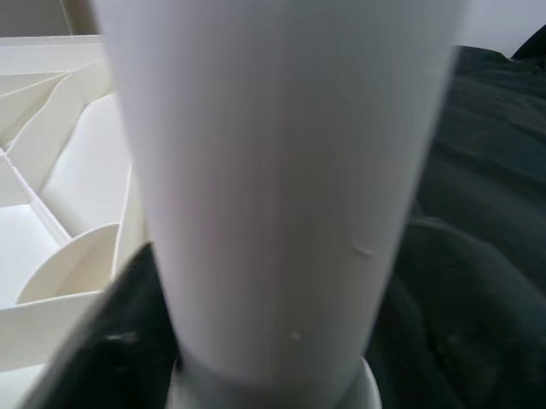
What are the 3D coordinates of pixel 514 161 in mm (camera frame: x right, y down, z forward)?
(140, -23, 199)

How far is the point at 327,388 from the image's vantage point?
6.0 cm

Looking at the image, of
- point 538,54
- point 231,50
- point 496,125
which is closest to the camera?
point 231,50

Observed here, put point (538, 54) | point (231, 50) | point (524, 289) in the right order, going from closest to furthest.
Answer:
point (231, 50), point (524, 289), point (538, 54)

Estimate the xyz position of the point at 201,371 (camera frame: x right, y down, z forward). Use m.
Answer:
(-0.013, 0.031, 0.061)

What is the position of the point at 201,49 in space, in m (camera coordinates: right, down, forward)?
(-0.007, -0.015, 0.035)

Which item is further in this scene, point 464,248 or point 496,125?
point 496,125

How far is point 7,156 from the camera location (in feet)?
0.626

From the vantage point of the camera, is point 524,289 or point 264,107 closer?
point 264,107

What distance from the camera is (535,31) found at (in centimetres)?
40.3

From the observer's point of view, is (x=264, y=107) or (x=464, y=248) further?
(x=464, y=248)

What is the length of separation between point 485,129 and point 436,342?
21.8 centimetres

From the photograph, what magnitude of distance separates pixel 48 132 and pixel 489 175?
0.276 metres

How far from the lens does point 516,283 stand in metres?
0.058

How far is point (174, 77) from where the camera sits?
0.038 meters

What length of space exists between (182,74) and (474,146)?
0.735 ft

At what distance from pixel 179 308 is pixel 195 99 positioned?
0.037 m

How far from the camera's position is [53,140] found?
226 millimetres

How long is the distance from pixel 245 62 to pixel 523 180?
201mm

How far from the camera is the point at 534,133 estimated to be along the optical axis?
0.743ft

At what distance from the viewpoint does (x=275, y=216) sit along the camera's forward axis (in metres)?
0.048

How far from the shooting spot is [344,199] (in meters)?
0.049
